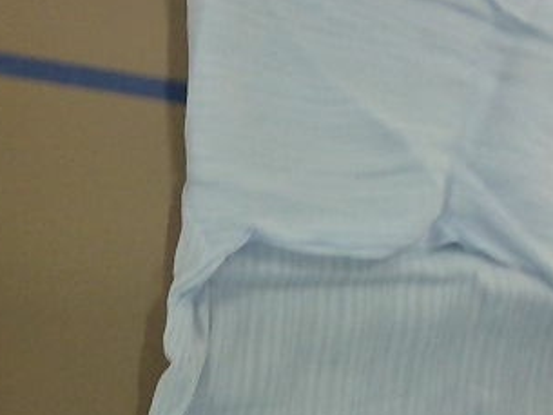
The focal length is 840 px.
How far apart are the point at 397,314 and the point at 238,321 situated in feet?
0.242

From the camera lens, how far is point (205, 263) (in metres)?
0.359

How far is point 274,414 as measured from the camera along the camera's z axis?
357mm

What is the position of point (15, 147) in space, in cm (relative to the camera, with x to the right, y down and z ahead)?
(-11.1, -2.6, 35.4)

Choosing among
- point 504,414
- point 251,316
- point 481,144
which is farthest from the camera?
point 481,144

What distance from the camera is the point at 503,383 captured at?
38.9cm

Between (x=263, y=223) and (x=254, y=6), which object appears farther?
(x=254, y=6)

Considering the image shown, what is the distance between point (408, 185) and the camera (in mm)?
399

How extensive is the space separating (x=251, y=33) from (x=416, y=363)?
0.169m

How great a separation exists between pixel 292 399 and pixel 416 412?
0.188ft

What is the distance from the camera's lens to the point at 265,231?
14.65 inches

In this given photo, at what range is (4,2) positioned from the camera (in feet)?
1.208

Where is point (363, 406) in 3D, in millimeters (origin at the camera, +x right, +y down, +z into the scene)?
(38, 87, 369)

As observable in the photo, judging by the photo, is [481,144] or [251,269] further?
[481,144]

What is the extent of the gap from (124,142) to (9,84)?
5.5 centimetres

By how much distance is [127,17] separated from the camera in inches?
15.05

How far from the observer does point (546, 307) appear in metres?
0.398

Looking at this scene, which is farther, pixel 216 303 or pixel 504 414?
pixel 504 414

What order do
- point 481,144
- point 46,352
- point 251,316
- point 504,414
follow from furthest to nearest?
point 481,144
point 504,414
point 251,316
point 46,352

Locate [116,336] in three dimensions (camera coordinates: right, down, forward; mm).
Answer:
(-67, 54, 348)

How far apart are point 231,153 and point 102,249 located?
0.073m

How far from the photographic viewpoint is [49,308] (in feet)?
1.125

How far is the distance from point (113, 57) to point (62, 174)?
0.059 m
